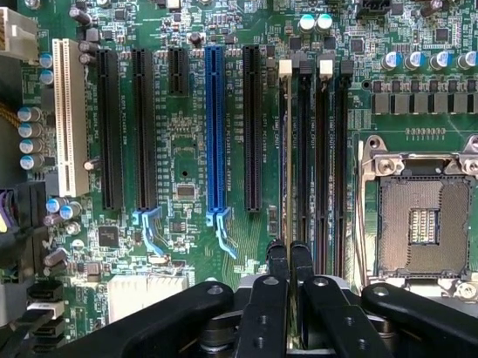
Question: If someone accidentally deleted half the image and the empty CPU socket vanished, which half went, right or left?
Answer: right

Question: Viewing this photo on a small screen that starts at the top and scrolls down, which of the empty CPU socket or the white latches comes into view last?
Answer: the empty CPU socket

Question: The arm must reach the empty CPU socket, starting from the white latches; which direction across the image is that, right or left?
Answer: right

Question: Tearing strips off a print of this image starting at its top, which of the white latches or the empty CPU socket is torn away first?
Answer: the white latches

